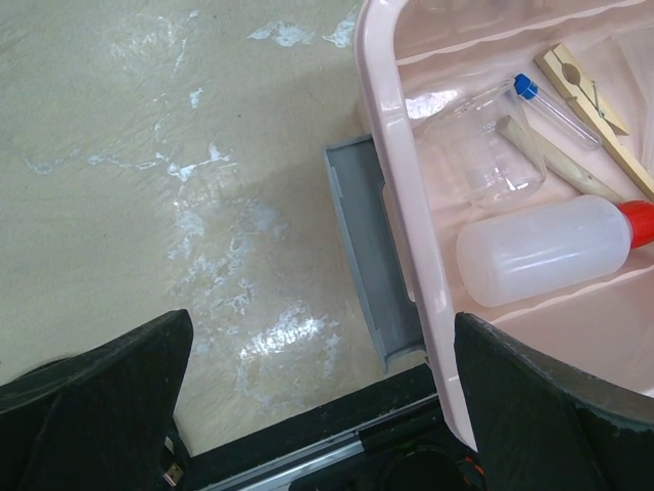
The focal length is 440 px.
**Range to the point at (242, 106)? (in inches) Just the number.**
11.6

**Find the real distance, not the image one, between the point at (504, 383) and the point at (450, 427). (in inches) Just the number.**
4.2

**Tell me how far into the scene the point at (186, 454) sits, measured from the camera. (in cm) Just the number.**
32.8

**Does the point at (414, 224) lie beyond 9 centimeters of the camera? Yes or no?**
yes

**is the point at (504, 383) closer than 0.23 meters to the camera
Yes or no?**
yes

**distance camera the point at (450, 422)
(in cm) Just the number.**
19.2

